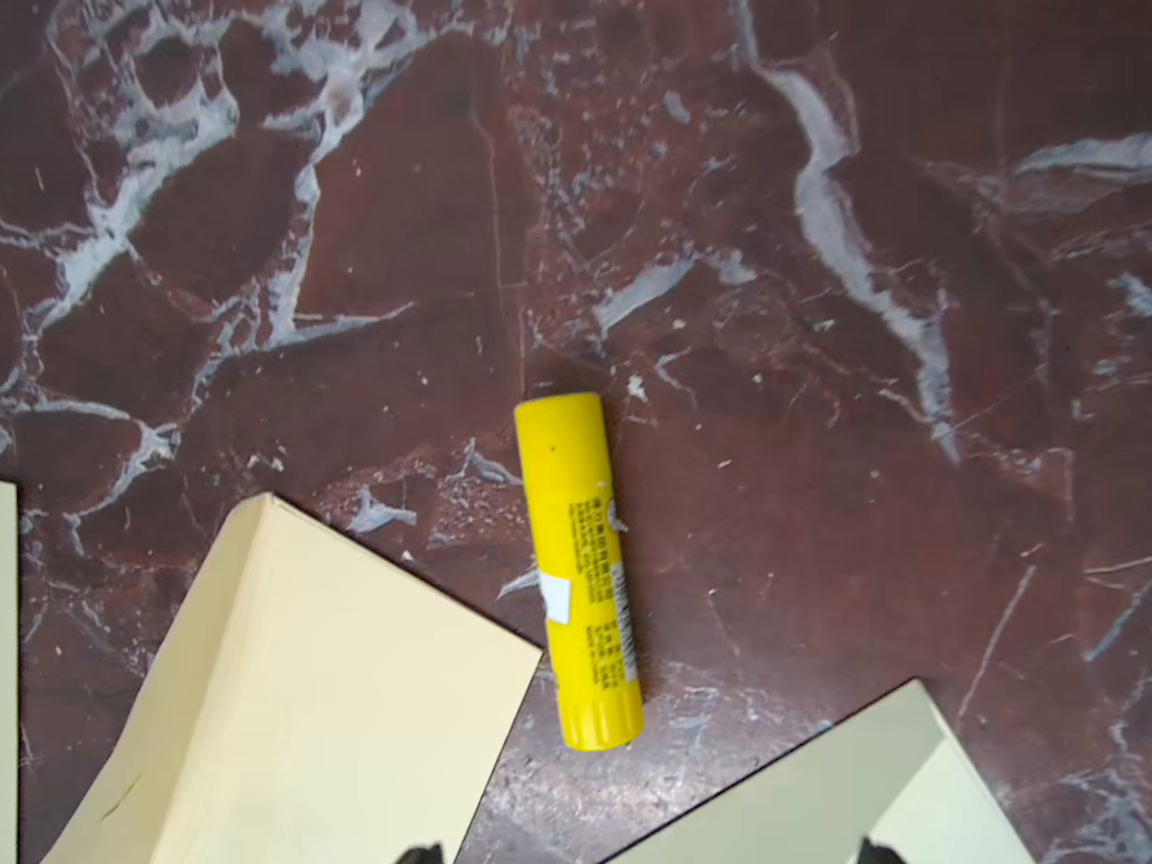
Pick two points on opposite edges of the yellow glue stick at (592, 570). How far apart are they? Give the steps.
Physical size ≈ 2.5 cm
Edges: (538, 578), (623, 567)
Apparent size = sqrt((623 - 538)^2 + (578 - 567)^2) = 86 px
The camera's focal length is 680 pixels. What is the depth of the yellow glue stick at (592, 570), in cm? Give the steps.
Depth = focal length * physical size / apparent size = 680 * 2.5 / 86 = 19.8 cm
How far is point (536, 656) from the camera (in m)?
0.23
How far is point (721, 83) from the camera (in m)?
0.20
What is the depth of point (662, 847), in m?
0.22
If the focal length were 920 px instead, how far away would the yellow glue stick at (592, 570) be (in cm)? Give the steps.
Depth = focal length * physical size / apparent size = 920 * 2.5 / 86 = 26.7 cm
